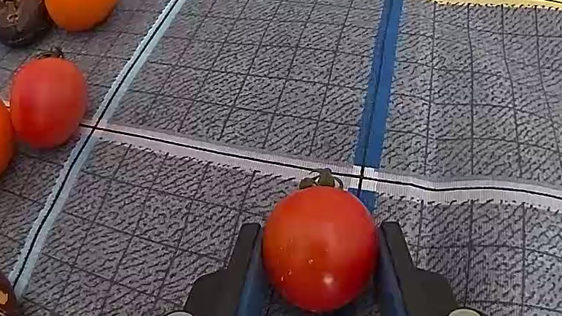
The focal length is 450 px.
Q: Hey, quick question: would the small red tomato seen at column 320, row 248 be narrow enough for the gripper if the fingers open to 5.6 cm? Write 1 for yes and 0 for no.
A: 1
Q: Someone wants to drag the grey plaid cloth seen at column 541, row 80 to the small red tomato seen at column 320, row 248. Do they drag it right or left in the picture?
A: left
Q: Destination is the small red tomato seen at column 320, row 248. Moving the grey plaid cloth seen at column 541, row 80 there: closer to the camera or farther from the camera?
A: closer
Q: What vertical direction in the picture is the grey plaid cloth seen at column 541, row 80 from the small red tomato seen at column 320, row 248, up or down?
A: up
